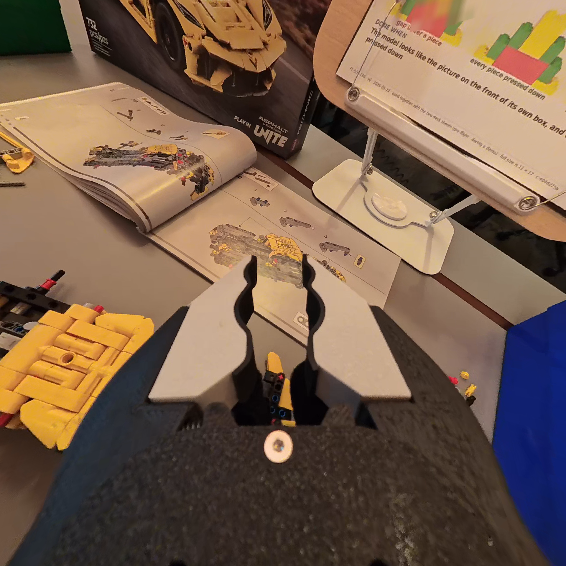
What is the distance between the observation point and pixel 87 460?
5.1 centimetres

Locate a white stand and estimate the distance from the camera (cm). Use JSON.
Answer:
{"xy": [389, 211], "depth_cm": 37.1}

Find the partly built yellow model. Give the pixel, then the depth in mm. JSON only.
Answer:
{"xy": [70, 364], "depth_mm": 124}

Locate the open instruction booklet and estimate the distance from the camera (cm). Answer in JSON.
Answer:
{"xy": [171, 171], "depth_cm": 25.5}

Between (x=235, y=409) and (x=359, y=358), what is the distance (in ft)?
0.497

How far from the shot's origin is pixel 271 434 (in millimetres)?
52

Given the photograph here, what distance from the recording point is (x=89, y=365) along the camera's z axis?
0.414ft

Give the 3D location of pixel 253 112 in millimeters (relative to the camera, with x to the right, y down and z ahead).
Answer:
(-44, -256, 357)

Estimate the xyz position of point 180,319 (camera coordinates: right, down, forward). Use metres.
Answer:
(-0.038, 0.014, 0.088)

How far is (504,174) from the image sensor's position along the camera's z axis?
0.218 meters

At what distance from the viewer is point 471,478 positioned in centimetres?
4.8

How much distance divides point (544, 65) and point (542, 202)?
0.350 ft

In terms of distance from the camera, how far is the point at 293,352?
227 millimetres

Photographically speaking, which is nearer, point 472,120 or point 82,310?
point 82,310

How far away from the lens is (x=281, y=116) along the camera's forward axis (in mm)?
344

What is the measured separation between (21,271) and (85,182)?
0.103m

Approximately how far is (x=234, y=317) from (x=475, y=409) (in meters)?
0.291

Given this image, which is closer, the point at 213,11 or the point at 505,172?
the point at 505,172

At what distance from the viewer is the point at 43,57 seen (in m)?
0.363

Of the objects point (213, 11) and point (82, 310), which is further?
point (213, 11)
